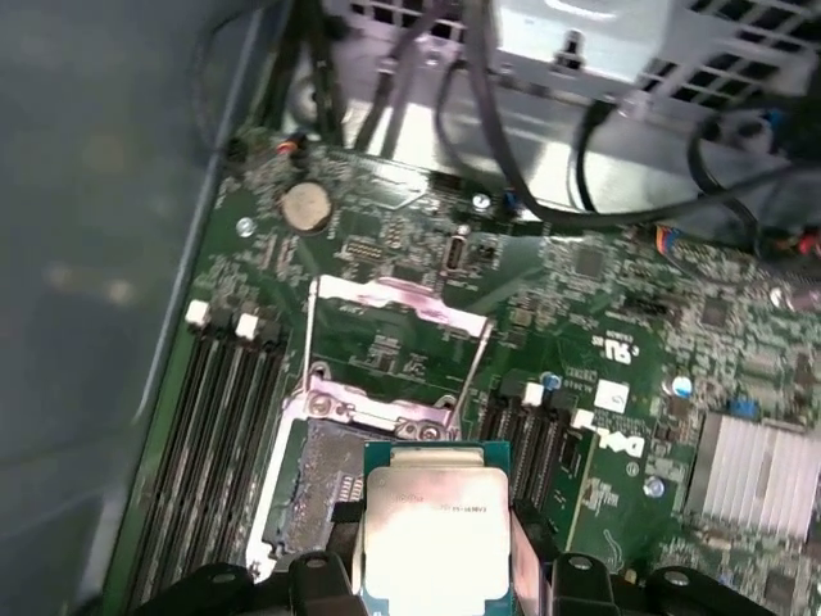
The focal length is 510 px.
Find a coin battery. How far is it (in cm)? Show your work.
Location: (305, 207)
Edge pixels: (295, 185), (317, 229)
Span in the image = √((317 - 295)² + (229 - 185)²) = 49 px
Real span ≈ 2.1 cm
Depth = focal length · real span / span in the image = 510 · 2.1 / 49 = 21.9 cm
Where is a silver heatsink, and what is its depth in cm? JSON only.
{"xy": [757, 469], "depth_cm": 20.4}
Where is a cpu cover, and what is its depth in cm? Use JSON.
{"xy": [400, 295], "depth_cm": 21.3}
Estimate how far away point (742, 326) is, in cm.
21.7
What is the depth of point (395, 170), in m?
0.220
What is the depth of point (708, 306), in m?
0.217
